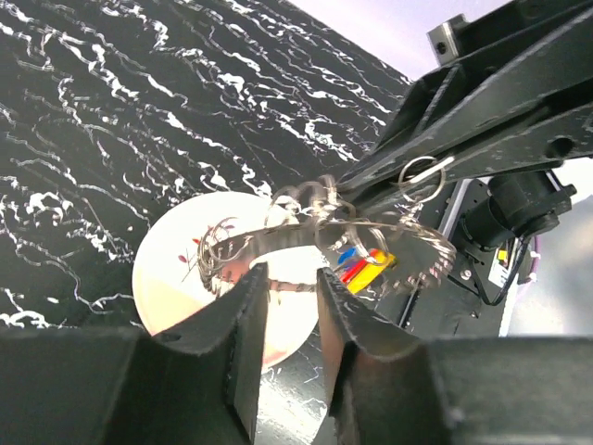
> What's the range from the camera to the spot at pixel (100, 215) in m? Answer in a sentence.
The distance from the camera to the spot at pixel (100, 215) is 0.402 metres.
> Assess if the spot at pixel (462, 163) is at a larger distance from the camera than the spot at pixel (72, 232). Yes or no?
No
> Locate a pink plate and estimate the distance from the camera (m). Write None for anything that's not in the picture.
(175, 279), 0.385 metres
